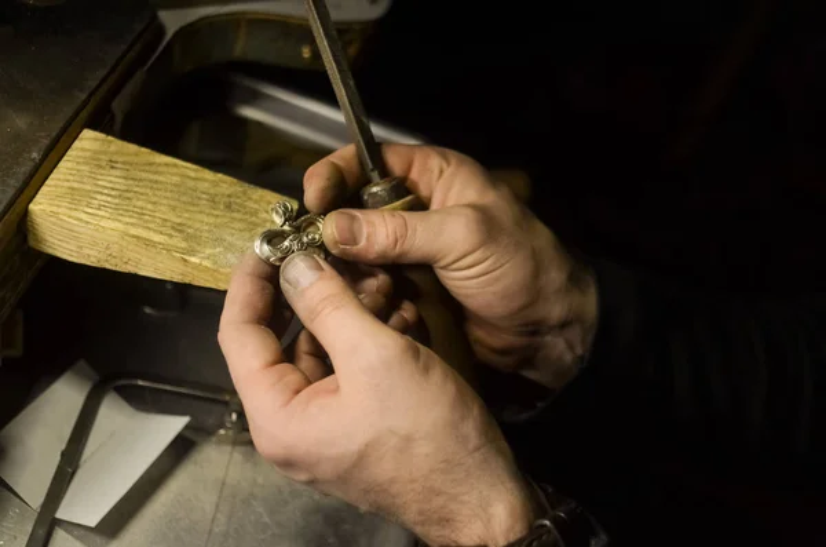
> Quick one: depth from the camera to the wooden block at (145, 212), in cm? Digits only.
51.5
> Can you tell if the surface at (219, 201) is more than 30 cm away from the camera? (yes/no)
yes
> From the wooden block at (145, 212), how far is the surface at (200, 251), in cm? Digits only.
3.0
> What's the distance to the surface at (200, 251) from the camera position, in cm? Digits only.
51.3
